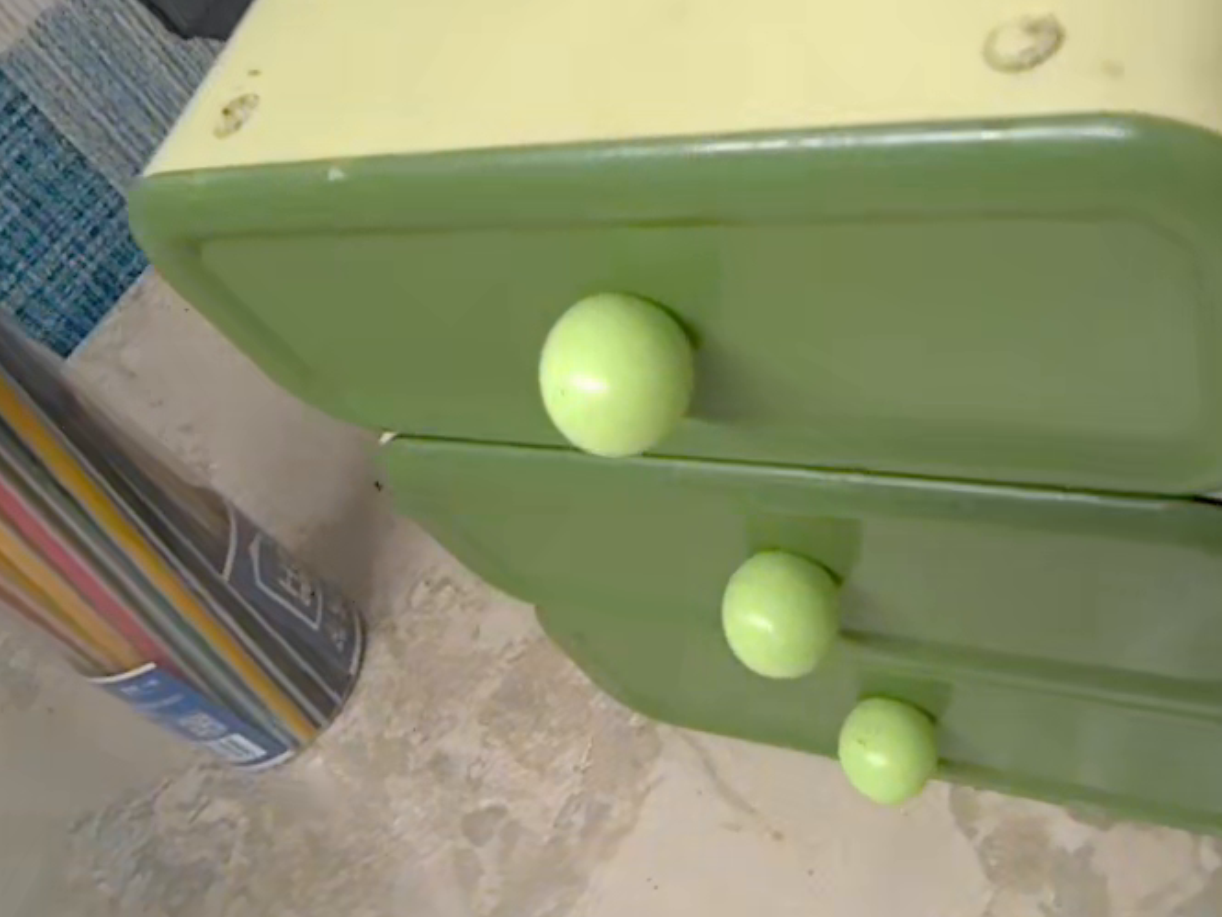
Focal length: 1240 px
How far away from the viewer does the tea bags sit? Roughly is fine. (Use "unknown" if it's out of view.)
unknown
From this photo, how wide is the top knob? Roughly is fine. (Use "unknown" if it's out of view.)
approximately 1 inch
